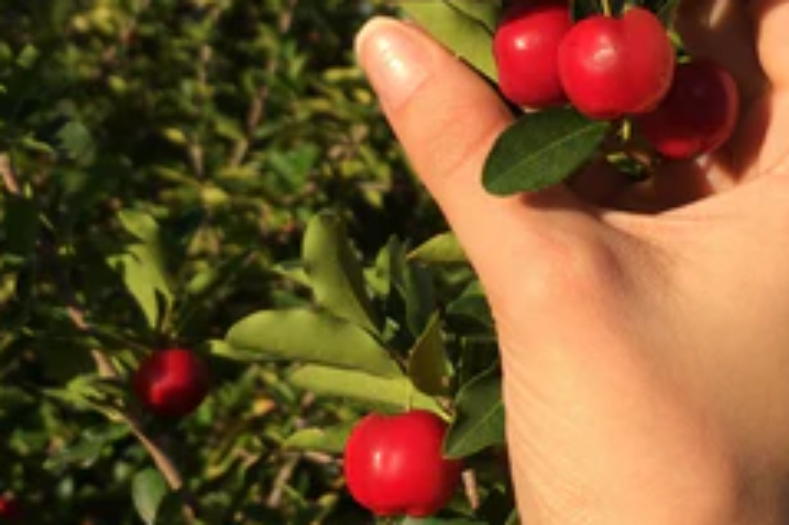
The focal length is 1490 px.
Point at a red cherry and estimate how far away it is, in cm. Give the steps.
Position in the image: (401, 463)
Edge pixels: (348, 444), (453, 487)
Size in the image = √((453 - 348)² + (487 - 444)²) = 113 px
Real size ≈ 2.3 cm
Depth = focal length · real size / size in the image = 1490 · 2.3 / 113 = 30.3 cm
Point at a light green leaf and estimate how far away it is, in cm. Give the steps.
Position in the image: (311, 341)
Edge pixels: (232, 328), (394, 361)
Size in the image = √((394 - 232)² + (361 - 328)²) = 165 px
Real size ≈ 3.5 cm
Depth = focal length · real size / size in the image = 1490 · 3.5 / 165 = 31.6 cm
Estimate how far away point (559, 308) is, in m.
0.256
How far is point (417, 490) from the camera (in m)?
0.300
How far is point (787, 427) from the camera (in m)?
0.268
